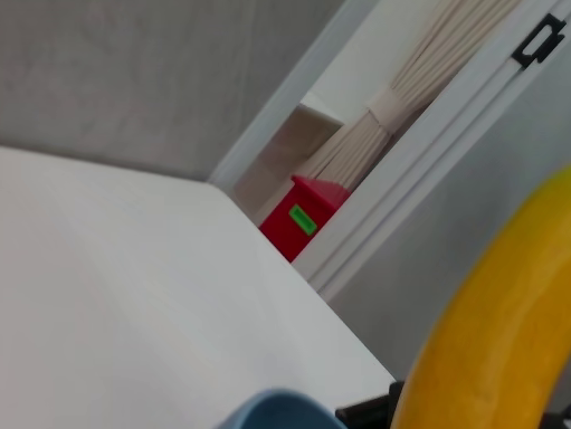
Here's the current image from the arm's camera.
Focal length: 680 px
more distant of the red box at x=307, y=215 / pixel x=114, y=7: the red box at x=307, y=215
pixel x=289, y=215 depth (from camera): 1.81m
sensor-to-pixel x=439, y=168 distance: 1.52m
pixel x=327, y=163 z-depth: 2.10m
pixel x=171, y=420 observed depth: 0.41m
